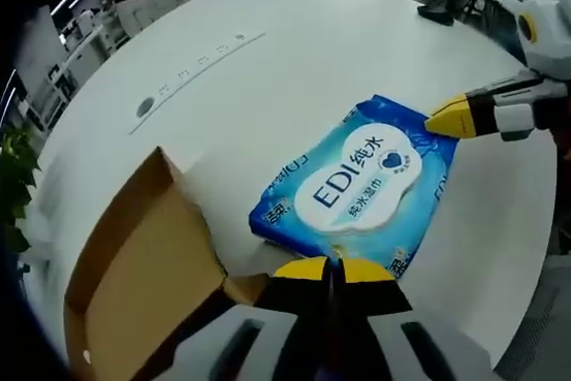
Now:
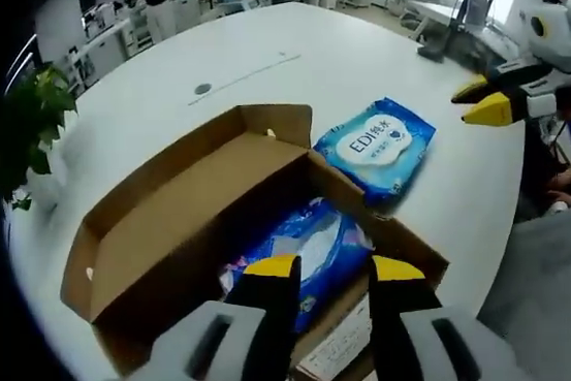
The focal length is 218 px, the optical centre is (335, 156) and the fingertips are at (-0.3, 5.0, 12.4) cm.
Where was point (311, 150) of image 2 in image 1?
[226, 279]
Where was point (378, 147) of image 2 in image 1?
[362, 192]
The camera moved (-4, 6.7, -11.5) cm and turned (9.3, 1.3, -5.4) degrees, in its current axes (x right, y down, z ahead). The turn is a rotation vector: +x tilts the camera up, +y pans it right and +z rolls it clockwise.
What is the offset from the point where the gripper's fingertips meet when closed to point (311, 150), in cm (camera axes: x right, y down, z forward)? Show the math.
Same point in image 1: (226, 279)
Lens distortion: too large to triangulate
Estimated depth ≈ 18.9 cm
Right of the camera = (x - centre x) * depth / focal length = (311 - 335) * 18.9 / 218 = -2.1 cm
Down from the camera = (y - centre y) * depth / focal length = (150 - 156) * 18.9 / 218 = -0.5 cm
From the fingertips = (right, down, depth) - fingertips = (-2.1, -0.5, 18.9) - (-0.3, 5.0, 12.4) = (-1.8, -5.5, 6.5) cm
Is that point where the fingertips would close? no
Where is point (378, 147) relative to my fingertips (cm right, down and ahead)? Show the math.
Same point in image 1: (362, 192)
Lens distortion: small
Without the rotation = (362, 192) rotated by (-9.3, -1.3, 5.4) degrees = (353, 232)
Shift in y = 232 - 147 = 85 px
Pixels from centre = 232 - 156 = 76 px
Depth = (focal length * move down - pixels from centre * move ahead) / shift = (218 * 6.7 - 76 * (-11.5)) / 85 = (1460.6 - (-874)) / 85 = 2334.6 / 85 = 27.5 cm
Right of the camera = (x - centre x) * depth / focal length = (378 - 335) * 27.5 / 218 = 5.4 cm
Down from the camera = (y - centre y) * depth / focal length = (147 - 156) * 27.5 / 218 = -1.1 cm
From the fingertips = (right, down, depth) - fingertips = (5.4, -1.1, 27.5) - (-0.3, 5.0, 12.4) = (5.7, -6.1, 15.1) cm
Is that point where the fingertips would close? no
